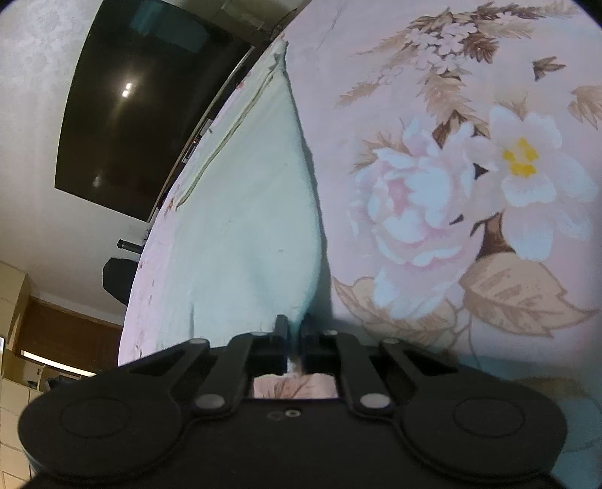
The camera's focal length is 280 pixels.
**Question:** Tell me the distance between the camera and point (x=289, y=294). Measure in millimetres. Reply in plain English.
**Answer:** Along the camera's viewing axis, point (x=289, y=294) is 167mm out.

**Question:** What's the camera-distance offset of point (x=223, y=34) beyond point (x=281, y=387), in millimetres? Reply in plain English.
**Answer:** In this image, point (x=223, y=34) is behind point (x=281, y=387) by roughly 638mm.

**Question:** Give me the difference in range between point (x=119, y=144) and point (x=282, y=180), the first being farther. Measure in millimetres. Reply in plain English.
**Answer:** Relative to point (x=282, y=180), point (x=119, y=144) is further back by 853mm.

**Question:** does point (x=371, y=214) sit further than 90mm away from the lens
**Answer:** Yes

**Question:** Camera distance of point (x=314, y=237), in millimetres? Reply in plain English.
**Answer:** The distance between the camera and point (x=314, y=237) comes out to 171mm.

